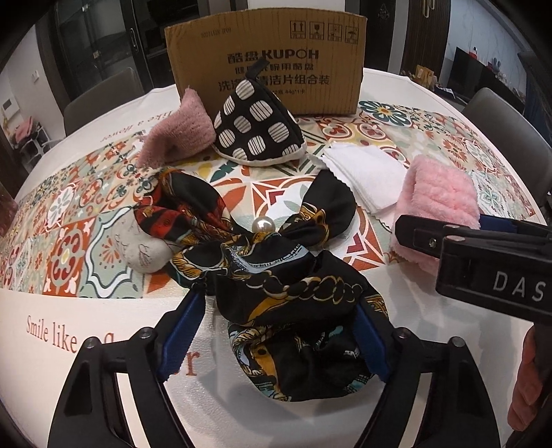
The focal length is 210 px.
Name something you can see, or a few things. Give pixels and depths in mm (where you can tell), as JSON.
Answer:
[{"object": "grey pouch", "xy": [141, 247], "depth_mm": 124}, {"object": "cardboard box", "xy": [265, 58]}, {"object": "black spotted mitt", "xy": [259, 128], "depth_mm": 170}, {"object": "folded white cloth", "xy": [366, 172], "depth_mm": 169}, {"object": "pearl", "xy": [264, 225], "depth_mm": 145}, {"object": "dusty-pink knit cloth", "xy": [179, 131], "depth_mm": 168}]

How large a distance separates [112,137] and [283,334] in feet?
1.489

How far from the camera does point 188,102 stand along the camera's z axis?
0.561ft

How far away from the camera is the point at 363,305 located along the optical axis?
0.293 ft

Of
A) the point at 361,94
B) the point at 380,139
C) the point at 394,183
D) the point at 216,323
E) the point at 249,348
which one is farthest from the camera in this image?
the point at 361,94

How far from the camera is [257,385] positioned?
81 millimetres

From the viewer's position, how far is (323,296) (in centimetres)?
8.5

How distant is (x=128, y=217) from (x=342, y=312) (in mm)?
184

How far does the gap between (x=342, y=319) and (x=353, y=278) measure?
21 mm

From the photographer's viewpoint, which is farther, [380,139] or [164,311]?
[380,139]

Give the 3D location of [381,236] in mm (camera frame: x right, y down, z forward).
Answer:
(84, 1, 150)

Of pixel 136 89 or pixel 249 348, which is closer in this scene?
pixel 249 348

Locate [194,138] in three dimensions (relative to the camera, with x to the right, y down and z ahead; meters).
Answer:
(-0.076, -0.092, 0.180)

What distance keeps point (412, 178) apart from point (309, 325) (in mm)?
121

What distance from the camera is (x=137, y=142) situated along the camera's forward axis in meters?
0.261

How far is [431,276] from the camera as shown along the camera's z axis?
12.8 cm

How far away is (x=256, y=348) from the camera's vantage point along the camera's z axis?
0.091 meters

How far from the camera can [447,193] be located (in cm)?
9.6
